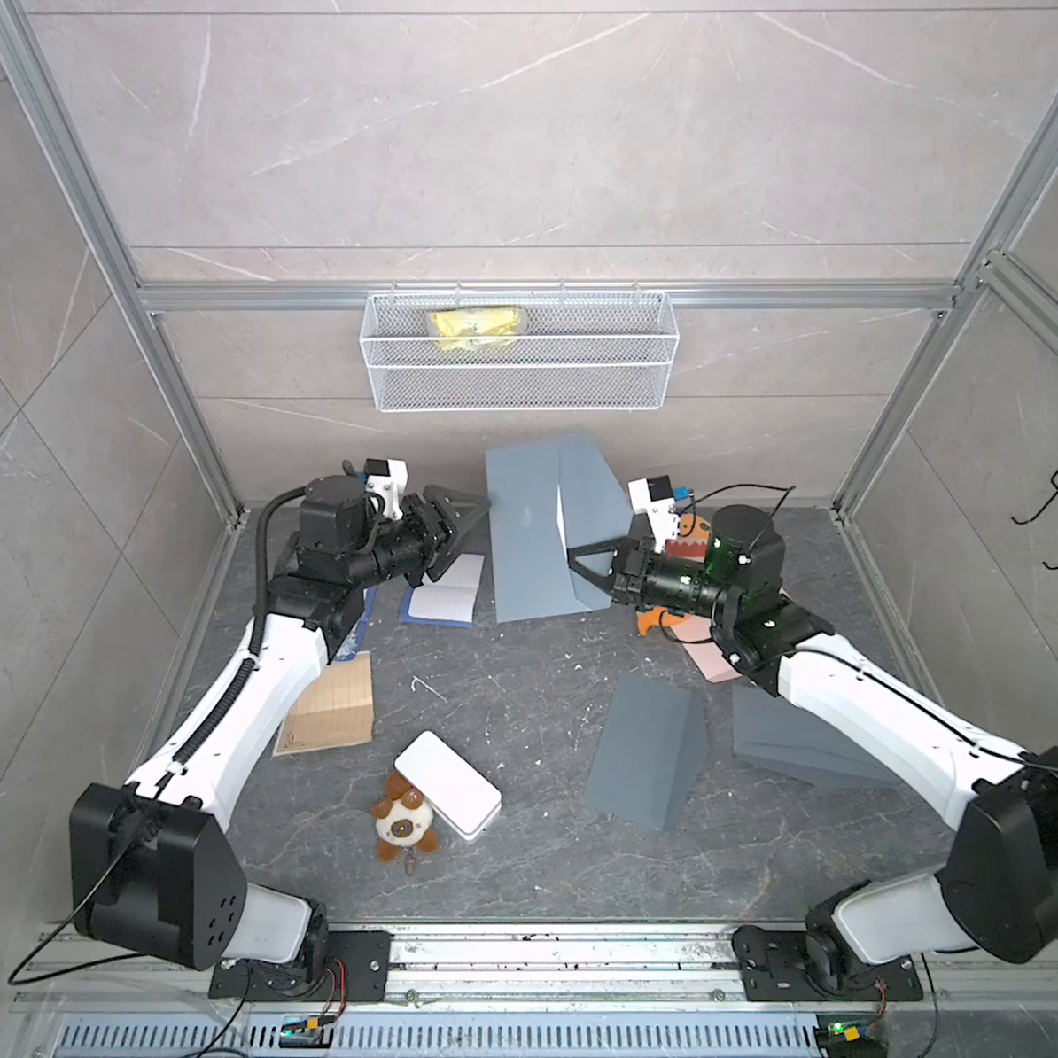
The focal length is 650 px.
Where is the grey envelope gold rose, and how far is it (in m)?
(649, 750), 0.919 m
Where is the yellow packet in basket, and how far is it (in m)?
(462, 329), 0.850 m
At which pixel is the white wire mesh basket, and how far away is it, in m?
(458, 350), 0.912 m
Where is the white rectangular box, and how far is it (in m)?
(453, 786), 0.842 m
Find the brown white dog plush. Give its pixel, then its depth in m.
(405, 817), 0.828 m
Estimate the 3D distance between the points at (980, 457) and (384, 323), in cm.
89.7
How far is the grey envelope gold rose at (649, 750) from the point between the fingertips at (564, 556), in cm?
35.5
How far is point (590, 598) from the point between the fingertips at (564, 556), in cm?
6.0
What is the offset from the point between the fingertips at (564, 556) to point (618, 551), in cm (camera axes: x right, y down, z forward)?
5.6, -0.6, -3.8
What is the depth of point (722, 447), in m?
1.184
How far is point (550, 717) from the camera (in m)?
0.958
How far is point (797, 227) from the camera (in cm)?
88.1
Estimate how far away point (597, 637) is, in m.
1.046
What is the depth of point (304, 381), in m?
1.061
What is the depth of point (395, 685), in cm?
98.8
